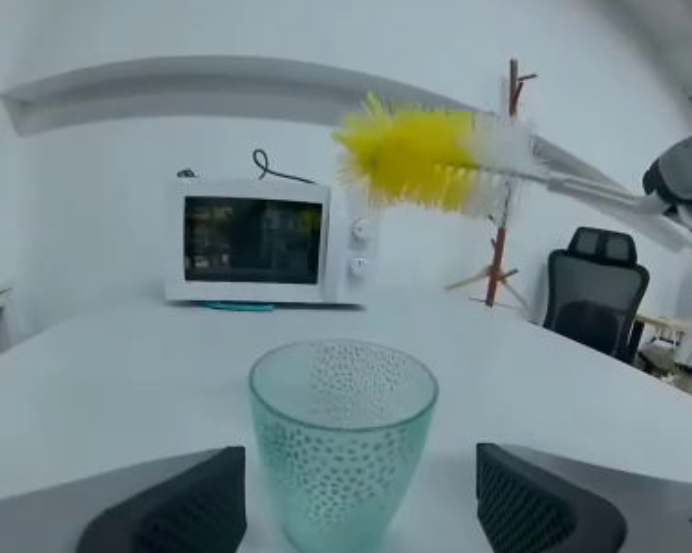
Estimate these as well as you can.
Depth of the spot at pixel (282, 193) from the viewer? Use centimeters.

52.3 cm

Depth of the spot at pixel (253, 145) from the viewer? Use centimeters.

93.5 cm

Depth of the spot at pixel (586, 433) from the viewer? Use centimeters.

18.5 cm

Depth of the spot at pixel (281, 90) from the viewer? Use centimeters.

92.4 cm

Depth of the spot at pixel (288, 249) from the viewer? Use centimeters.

53.8 cm

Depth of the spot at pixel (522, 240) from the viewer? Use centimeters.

121.2 cm

